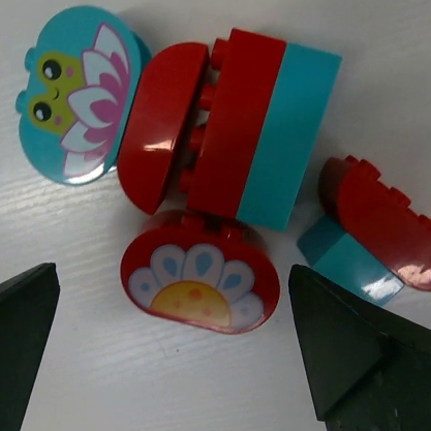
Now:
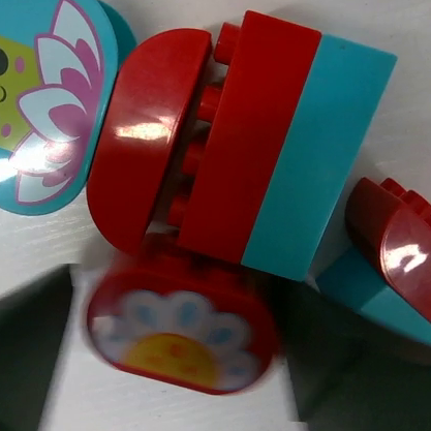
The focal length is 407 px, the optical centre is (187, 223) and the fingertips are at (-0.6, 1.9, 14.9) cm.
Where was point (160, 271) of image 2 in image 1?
[181, 228]
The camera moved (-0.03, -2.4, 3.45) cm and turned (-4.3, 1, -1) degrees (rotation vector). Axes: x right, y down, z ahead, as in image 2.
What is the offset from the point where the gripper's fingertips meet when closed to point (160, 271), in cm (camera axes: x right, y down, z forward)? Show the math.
In image 1: (181, 228)
Lens distortion: small
With the camera's turn undone = (181, 228) rotated by (4.3, -1, 1) degrees = (174, 197)
Disparity in y = 197 - 271 = -74 px
Pixels from centre = 197 - 223 = -26 px
Depth = (focal length × move down - pixels from centre × move ahead) / disparity = (407 × (-2.4) - (-26) × 3.45) / (-74) = (-976.8 - (-89.7)) / (-74) = -887.1 / (-74) = 12.0 cm
Right of the camera = (x - centre x) × depth / focal length = (160 - 187) × 12.0 / 407 = -0.8 cm
Down from the camera = (y - centre y) × depth / focal length = (271 - 223) × 12.0 / 407 = 1.4 cm
From the fingertips = (right, down, depth) - fingertips = (-0.8, 1.4, 12.0) - (-0.6, 1.9, 14.9) = (-0.2, -0.5, -2.9) cm
If I closed now, would that point be between the fingertips? no
